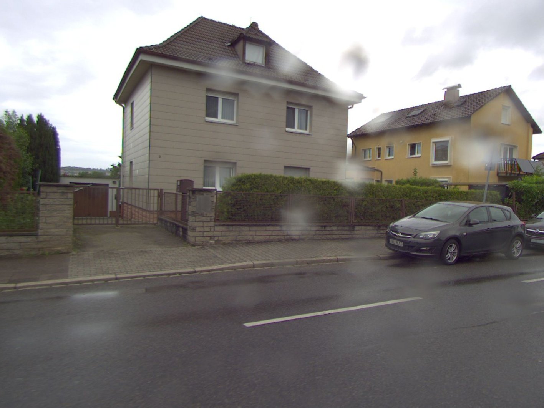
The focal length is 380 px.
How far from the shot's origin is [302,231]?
1129cm

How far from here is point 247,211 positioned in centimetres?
1117

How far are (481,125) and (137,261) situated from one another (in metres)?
25.6

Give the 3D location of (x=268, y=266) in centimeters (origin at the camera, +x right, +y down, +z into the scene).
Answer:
(-7, 130, 816)

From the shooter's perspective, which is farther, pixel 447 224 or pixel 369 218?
pixel 369 218

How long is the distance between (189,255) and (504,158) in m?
27.7

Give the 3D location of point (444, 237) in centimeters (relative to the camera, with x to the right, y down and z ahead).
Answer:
(417, 78, 893)

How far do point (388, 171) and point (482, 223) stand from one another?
73.7 ft

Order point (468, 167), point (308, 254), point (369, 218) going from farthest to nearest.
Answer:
point (468, 167)
point (369, 218)
point (308, 254)

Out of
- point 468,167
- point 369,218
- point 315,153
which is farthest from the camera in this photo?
point 468,167

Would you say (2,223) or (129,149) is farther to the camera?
(129,149)

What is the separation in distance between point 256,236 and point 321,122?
9.60 meters

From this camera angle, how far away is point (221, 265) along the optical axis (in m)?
7.78

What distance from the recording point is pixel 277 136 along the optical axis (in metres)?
17.4

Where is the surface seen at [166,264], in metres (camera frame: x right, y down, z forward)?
(-2.10, 1.16, 7.71)

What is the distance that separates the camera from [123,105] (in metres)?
21.7

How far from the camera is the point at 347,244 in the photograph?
10.9 metres

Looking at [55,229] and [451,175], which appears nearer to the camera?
[55,229]

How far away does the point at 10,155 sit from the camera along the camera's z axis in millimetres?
11561

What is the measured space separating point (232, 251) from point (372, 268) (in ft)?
11.5

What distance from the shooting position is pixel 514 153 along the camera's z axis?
92.1ft

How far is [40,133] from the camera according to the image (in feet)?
74.8

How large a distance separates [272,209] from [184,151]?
577cm
